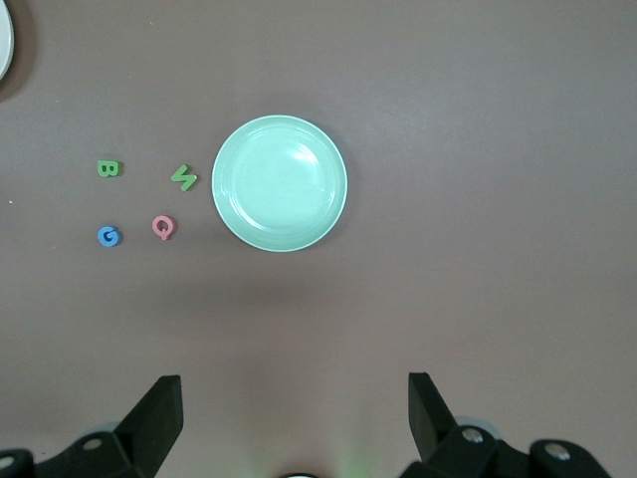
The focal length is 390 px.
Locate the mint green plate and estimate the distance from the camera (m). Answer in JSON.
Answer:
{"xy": [281, 183], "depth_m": 0.583}

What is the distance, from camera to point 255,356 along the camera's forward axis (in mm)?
639

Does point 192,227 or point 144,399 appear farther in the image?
point 192,227

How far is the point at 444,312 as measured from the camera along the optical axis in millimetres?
617

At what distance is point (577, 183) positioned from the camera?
1.889ft

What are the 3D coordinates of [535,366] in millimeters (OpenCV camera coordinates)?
(355, 209, 630)

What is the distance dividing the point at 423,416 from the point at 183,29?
0.606m

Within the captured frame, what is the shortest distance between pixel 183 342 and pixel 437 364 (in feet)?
1.385

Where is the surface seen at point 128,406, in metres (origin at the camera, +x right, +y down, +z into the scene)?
(-0.333, 0.288, 0.662)

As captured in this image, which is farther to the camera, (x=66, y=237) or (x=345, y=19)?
(x=66, y=237)

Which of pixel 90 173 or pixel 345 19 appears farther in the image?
pixel 90 173

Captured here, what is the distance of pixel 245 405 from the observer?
65.6 cm

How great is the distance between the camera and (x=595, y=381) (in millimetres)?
632

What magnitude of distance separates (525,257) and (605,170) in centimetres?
17.2

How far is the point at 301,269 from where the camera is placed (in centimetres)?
61.0

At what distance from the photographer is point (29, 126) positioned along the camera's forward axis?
0.582 metres

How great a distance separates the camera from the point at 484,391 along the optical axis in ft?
2.100

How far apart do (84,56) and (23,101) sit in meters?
0.118
